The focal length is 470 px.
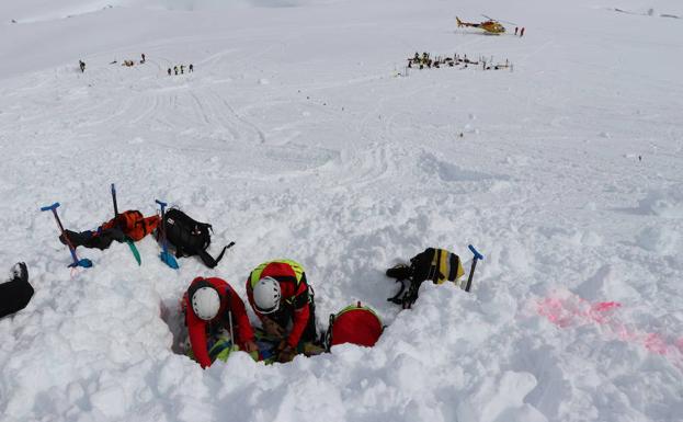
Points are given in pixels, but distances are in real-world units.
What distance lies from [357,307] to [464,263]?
161 cm

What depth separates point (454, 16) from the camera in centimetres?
3662

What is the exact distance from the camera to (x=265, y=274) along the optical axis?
501 centimetres

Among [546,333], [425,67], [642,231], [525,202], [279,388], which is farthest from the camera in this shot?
[425,67]

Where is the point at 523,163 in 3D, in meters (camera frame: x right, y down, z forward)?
(3.43, -0.89, 8.91)

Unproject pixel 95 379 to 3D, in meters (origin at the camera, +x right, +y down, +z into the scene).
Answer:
(-1.78, 1.22, 3.42)

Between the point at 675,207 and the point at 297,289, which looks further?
the point at 675,207

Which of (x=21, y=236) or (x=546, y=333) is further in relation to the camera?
(x=21, y=236)

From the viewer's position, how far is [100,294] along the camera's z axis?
4547 millimetres

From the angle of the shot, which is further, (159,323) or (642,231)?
(642,231)

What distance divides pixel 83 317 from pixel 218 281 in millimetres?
1365

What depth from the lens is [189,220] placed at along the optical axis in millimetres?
6211

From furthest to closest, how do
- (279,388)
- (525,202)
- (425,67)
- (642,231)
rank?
(425,67), (525,202), (642,231), (279,388)

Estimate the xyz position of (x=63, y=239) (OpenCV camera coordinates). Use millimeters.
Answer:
(-3284, 336, 5570)

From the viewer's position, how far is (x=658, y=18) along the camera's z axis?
3434cm

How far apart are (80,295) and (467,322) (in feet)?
11.7

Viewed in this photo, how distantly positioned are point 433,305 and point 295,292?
143 cm

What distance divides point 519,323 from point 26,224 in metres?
6.90

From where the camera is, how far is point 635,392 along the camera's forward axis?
3.26 m

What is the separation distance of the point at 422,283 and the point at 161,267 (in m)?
3.16

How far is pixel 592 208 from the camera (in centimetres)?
698

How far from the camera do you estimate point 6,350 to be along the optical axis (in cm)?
372

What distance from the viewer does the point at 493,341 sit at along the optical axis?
12.8 feet
